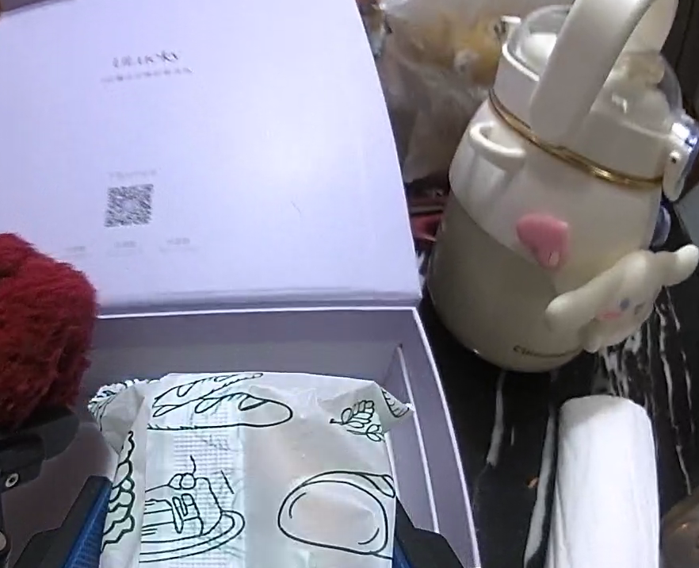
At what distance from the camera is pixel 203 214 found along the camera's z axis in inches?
7.20

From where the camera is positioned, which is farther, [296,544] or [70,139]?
[70,139]

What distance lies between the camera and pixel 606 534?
0.158 m

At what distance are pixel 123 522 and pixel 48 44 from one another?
25.7 cm

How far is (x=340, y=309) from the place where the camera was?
0.178 metres

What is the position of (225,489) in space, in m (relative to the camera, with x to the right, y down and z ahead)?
(-0.023, 0.040, 0.086)

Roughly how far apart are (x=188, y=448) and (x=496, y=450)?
161 millimetres

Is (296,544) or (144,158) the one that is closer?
(296,544)

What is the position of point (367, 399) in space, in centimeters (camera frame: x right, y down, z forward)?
(0.4, 2.5, 10.4)

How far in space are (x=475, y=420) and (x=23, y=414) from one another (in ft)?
0.616

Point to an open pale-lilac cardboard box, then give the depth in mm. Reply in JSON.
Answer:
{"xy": [435, 442], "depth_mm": 154}

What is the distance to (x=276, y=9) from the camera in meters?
0.236

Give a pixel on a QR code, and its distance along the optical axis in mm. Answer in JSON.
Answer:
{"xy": [130, 205], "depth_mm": 180}

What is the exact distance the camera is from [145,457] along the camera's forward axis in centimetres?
9.0

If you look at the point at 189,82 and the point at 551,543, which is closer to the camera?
the point at 551,543

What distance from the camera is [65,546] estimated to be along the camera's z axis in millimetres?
71

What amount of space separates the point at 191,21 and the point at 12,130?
0.109 meters

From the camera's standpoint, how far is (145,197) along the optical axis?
0.182 metres

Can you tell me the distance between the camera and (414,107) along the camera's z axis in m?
0.312
